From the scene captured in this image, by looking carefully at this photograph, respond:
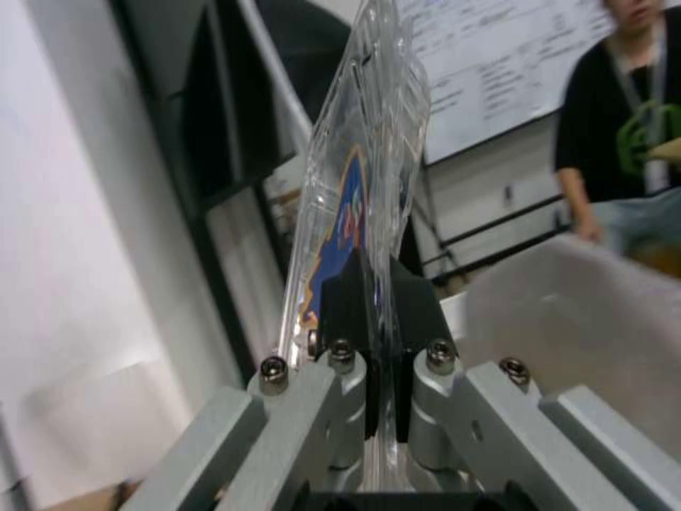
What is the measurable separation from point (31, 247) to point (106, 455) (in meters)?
0.40

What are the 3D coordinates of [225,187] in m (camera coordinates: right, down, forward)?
(-0.270, -0.122, 0.804)

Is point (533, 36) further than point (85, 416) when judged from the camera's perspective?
Yes

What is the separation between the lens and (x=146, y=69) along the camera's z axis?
2.244 ft

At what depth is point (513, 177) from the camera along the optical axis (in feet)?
7.95

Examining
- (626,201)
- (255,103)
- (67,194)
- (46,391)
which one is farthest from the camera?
(626,201)

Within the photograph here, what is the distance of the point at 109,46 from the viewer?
0.76 metres

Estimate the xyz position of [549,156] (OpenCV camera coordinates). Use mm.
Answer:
(1442, -528, 2376)

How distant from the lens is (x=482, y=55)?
7.039ft

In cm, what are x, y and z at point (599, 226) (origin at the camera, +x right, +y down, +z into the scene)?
(101.9, -9.5, 135.4)

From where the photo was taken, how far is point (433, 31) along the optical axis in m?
2.13

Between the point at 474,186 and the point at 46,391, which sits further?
the point at 474,186

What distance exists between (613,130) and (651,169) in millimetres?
188

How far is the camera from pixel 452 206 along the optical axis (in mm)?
2498

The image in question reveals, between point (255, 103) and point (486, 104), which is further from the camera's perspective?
point (486, 104)

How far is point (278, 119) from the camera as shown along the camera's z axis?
4.122 ft

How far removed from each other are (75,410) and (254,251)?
0.57 metres

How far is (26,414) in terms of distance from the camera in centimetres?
80.5

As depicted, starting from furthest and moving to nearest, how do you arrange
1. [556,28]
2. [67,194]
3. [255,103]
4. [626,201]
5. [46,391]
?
[556,28] → [626,201] → [255,103] → [46,391] → [67,194]

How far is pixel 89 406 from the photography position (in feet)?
2.58

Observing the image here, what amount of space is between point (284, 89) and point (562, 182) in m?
1.19

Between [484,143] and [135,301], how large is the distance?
216.1 centimetres

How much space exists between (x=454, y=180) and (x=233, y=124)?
1911 mm
